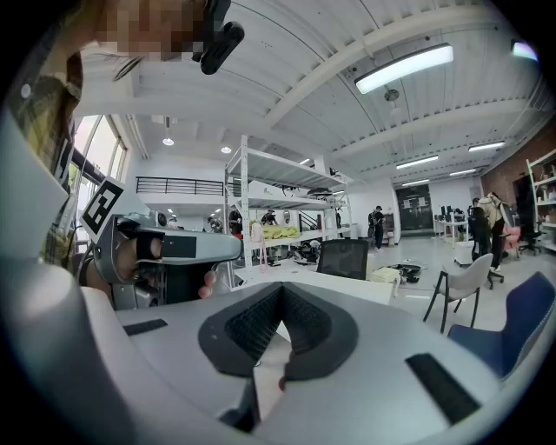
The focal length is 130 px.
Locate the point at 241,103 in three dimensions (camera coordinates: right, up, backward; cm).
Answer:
(-62.1, 175.0, -158.8)

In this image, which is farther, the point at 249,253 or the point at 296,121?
the point at 296,121

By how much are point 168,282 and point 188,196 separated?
7.606m

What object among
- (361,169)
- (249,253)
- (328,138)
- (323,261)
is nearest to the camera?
(249,253)

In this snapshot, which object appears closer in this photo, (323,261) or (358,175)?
(323,261)

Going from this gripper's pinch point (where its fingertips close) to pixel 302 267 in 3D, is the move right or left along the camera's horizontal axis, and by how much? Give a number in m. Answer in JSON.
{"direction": "right", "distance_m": 0.268}

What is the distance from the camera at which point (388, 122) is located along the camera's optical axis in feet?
6.007

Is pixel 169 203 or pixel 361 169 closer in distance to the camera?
pixel 361 169

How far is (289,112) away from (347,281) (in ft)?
8.103

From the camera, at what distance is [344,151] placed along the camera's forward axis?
2957 millimetres

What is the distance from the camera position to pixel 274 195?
4.145 ft

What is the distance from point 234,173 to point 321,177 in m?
1.351

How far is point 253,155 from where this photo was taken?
1.194 m

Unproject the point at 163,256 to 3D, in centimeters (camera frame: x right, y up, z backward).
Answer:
(-9.7, -3.2, -8.4)

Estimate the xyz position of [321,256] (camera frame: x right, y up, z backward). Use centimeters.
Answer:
(42.5, -42.3, -134.5)

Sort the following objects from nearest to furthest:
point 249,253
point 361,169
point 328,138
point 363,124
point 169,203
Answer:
point 249,253, point 363,124, point 328,138, point 361,169, point 169,203

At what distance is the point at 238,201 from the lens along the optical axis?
126.8 centimetres

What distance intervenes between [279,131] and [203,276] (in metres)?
2.640

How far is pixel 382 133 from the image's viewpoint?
2138 mm

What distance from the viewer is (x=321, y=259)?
1.332 metres

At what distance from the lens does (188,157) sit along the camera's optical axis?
5.877 m

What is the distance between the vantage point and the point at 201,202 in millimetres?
6272

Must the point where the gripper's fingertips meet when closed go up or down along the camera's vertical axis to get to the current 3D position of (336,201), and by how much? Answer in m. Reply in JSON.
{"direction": "up", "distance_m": 0.294}

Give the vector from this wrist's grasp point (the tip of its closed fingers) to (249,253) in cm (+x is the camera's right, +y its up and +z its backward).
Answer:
(-25.7, -24.4, -94.3)

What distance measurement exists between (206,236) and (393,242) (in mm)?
6561

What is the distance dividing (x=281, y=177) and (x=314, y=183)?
0.780 m

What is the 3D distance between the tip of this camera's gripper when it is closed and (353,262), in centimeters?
121.4
